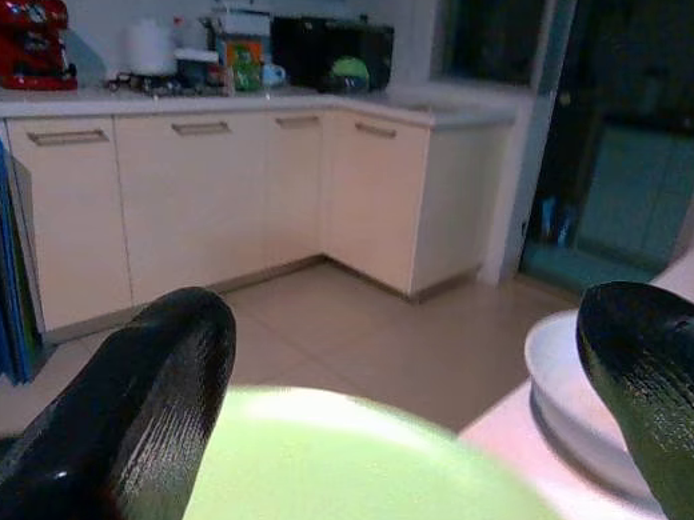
How far is point (411, 508) from me, looking through this camera? Report lengths in m. No need to be exact. Answer in JSON.
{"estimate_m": 0.22}
How far is point (166, 380) from me, looking through this camera? Report lengths in m. No need to be exact. Answer in JSON.
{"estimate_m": 0.07}
How far is point (565, 492) from me, looking through this camera? Report lengths in m. No need to be exact. Answer in JSON.
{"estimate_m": 0.29}
How far is point (227, 360) from me, looking through this camera? Report lengths in m. No need to be exact. Answer in JSON.
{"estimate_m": 0.10}
How far is point (162, 332) from me, looking through this camera? Report lengths in m. No need to be exact. Answer in JSON.
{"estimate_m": 0.08}
